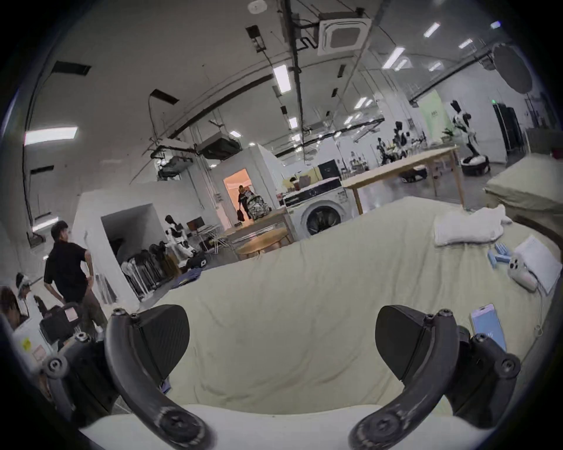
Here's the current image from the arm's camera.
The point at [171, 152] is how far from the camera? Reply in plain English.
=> Measured from the camera, the point at [171, 152] is 498.4 cm away.
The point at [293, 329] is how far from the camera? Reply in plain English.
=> Measured from the camera, the point at [293, 329] is 42.7 cm away.
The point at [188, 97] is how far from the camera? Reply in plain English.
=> Measured from the camera, the point at [188, 97] is 405.2 cm away.
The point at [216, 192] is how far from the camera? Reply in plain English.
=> Measured from the camera, the point at [216, 192] is 676.7 cm away.
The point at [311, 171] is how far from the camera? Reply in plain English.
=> Measured from the camera, the point at [311, 171] is 786.1 cm away.
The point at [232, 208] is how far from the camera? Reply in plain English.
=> Measured from the camera, the point at [232, 208] is 701.8 cm away.
